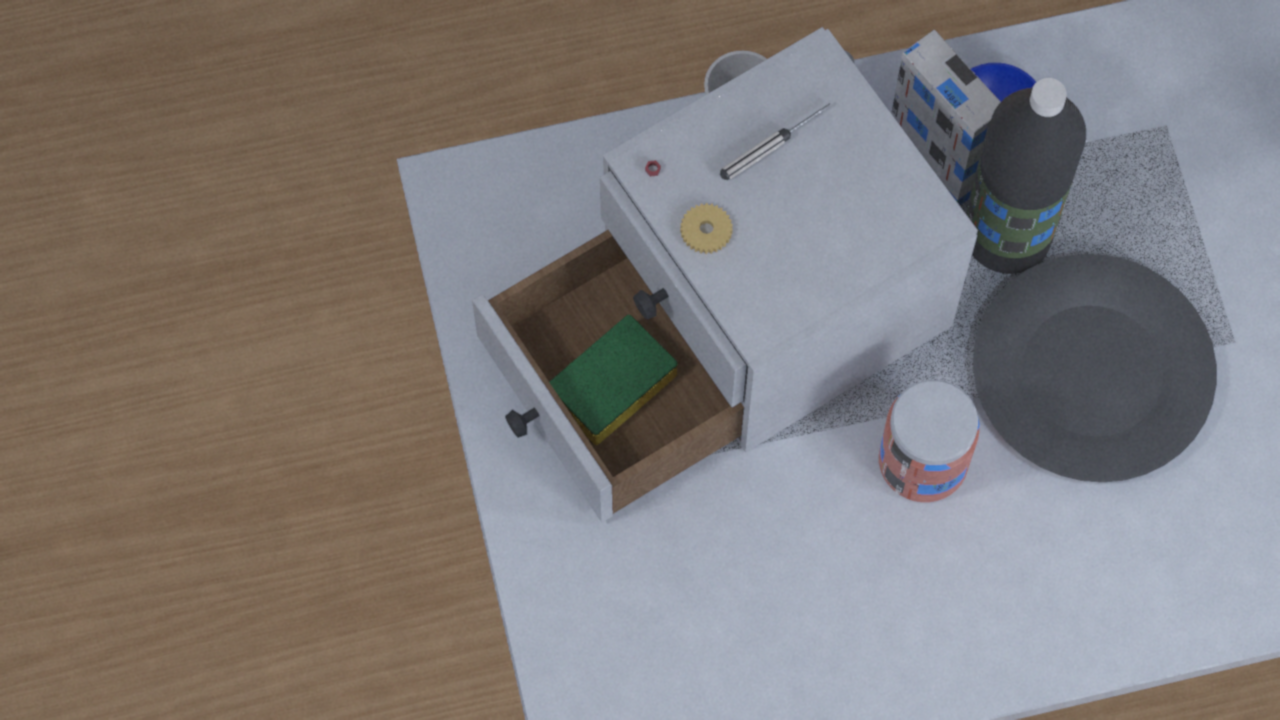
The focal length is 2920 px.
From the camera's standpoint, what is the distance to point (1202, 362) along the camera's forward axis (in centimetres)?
279.7

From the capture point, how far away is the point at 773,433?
2779 millimetres

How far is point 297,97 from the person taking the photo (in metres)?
3.763

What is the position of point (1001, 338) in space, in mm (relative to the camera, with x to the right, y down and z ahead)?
(347, -21, 2807)

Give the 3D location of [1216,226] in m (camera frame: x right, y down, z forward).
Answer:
(0.565, -0.131, 2.861)

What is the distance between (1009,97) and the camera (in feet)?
8.670

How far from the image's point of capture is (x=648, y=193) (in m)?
2.631

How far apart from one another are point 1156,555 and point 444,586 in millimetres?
1074

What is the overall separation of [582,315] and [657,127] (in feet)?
0.804

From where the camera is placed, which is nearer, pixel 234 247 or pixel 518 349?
pixel 518 349

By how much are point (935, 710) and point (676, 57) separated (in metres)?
1.325

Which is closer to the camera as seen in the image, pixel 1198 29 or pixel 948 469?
pixel 948 469

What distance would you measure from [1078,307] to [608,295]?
1.493ft

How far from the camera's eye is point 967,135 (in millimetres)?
2719

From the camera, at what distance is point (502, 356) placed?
2.739m

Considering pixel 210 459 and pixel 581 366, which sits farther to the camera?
pixel 210 459

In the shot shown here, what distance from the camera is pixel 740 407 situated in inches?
106.38
